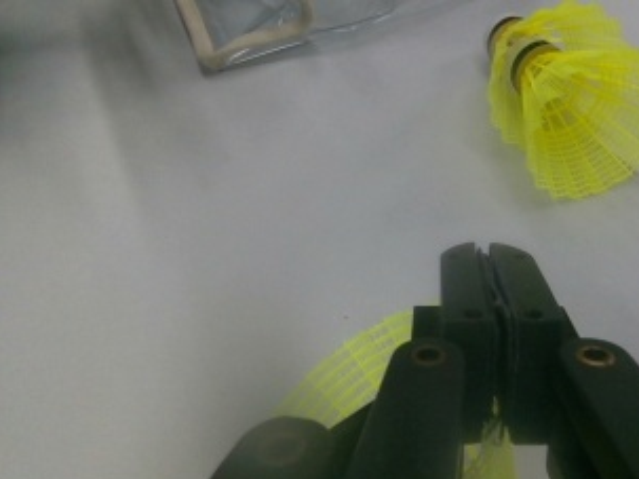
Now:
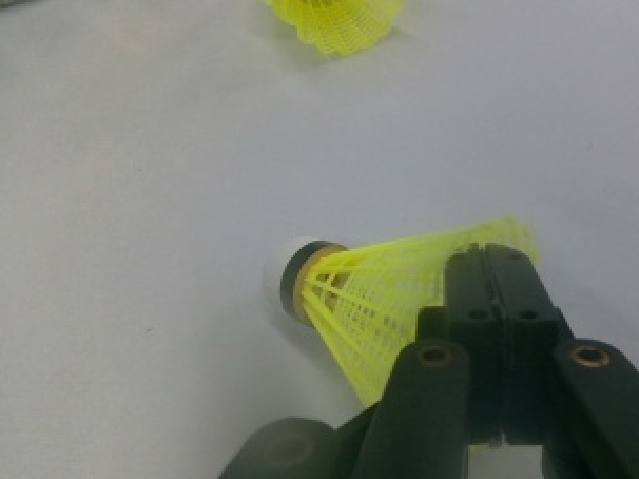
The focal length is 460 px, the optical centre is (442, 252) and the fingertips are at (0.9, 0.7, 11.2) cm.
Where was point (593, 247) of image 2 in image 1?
out of view
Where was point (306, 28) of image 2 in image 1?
[535, 158]
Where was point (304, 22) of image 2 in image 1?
[534, 149]
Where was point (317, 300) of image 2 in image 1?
out of view
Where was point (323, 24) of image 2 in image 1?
[552, 153]
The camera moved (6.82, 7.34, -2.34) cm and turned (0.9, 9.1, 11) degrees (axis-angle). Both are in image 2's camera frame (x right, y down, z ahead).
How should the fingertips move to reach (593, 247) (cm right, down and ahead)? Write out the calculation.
Same point in image 1: out of view, so can't triangulate
Estimated depth ≈ 16.5 cm
Right of the camera = (x − centre x) × depth ÷ focal length = (593 − 442) × 16.5 ÷ 460 = 5.4 cm
Down from the camera = (y − centre y) × depth ÷ focal length = (247 − 252) × 16.5 ÷ 460 = -0.2 cm
Offset = (right, down, depth) − fingertips = (5.4, -0.2, 16.5) − (0.9, 0.7, 11.2) = (4.5, -0.9, 5.3) cm
Is that point where the fingertips would close? no
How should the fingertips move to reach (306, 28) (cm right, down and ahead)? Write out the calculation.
Same point in image 1: (535, 158)
Lens distortion: small
Corrected for the turn = (535, 158) rotated by (-0.9, -9.1, -11) degrees = (443, 158)
Parallax in x = 443 − 306 = 137 px
Pixels from centre = 443 − 442 = 1 px
Depth = (focal length × move right − pixels from centre × move ahead) ÷ parallax = (460 × 6.82 − 1 × (-2.34)) ÷ 137 = (3137.2 − (-2.34)) ÷ 137 = 3139.54 ÷ 137 = 22.9 cm
Right of the camera = (x − centre x) × depth ÷ focal length = (306 − 442) × 22.9 ÷ 460 = -6.8 cm
Down from the camera = (y − centre y) × depth ÷ focal length = (28 − 252) × 22.9 ÷ 460 = -11.2 cm
Offset = (right, down, depth) − fingertips = (-6.8, -11.2, 22.9) − (0.9, 0.7, 11.2) = (-7.7, -11.9, 11.7) cm
Is that point where the fingertips would close? no
